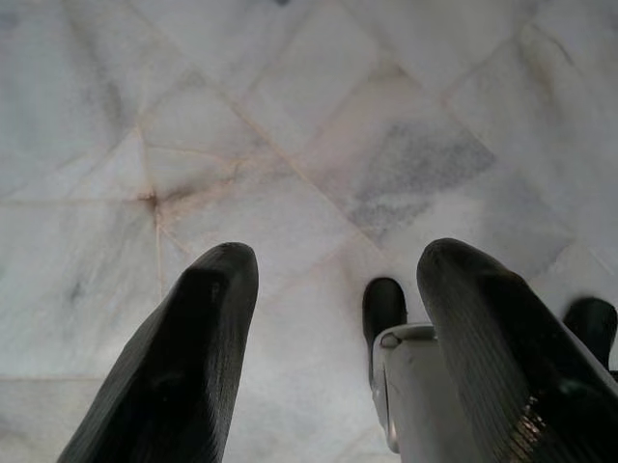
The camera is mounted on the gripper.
**Let me know the depth of point (x=183, y=201). Tell me briefly.**
About 69.8 cm.

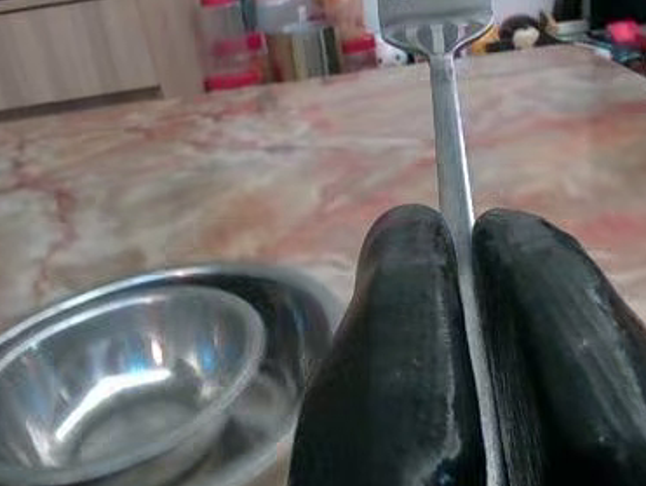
**Let me know the depth of point (x=359, y=56). Tell me briefly.**
About 150.1 cm.

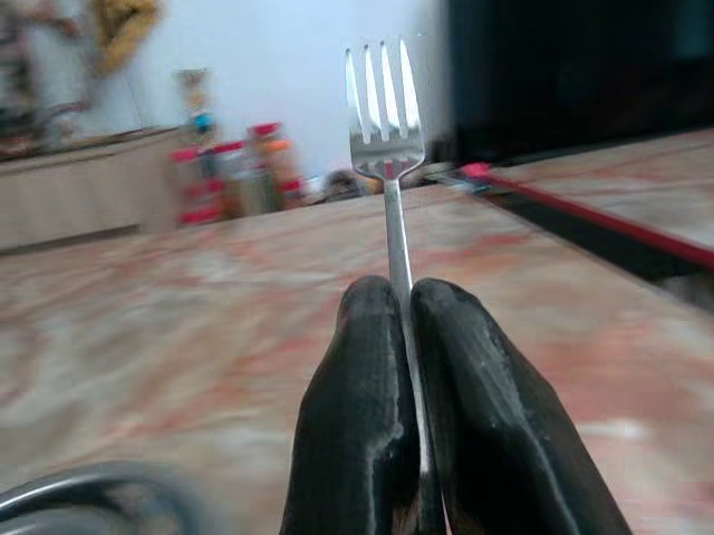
**Let me know the depth of point (x=187, y=360). Tell me briefly.**
About 39.5 cm.

